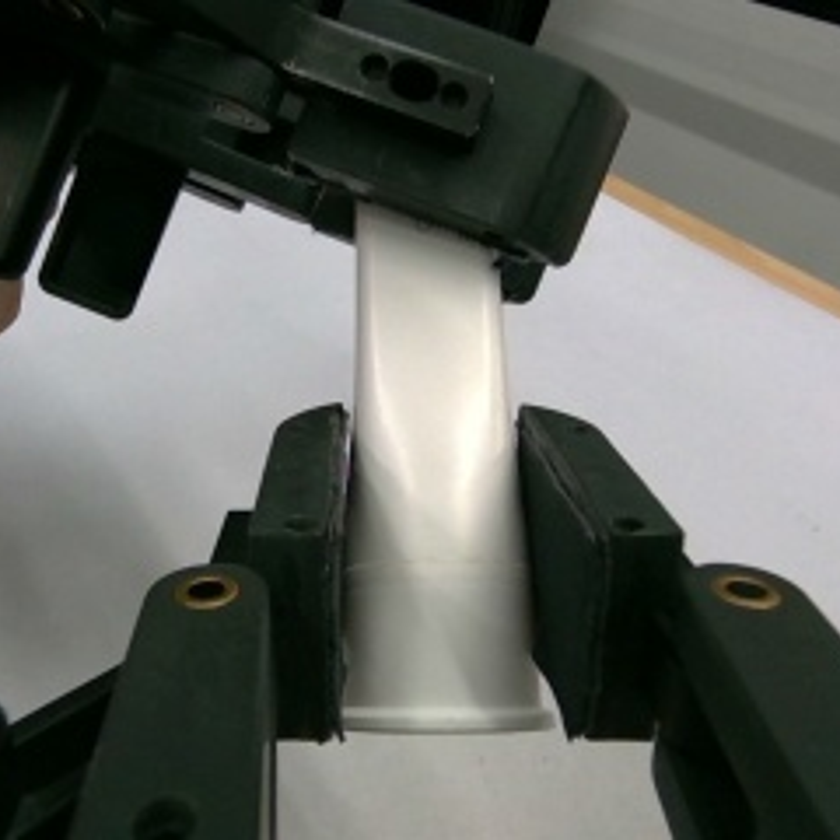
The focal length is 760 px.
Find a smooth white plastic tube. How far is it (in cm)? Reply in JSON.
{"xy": [442, 677], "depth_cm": 7.8}
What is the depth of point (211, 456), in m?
0.24
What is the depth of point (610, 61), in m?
1.55
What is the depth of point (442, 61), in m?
0.07
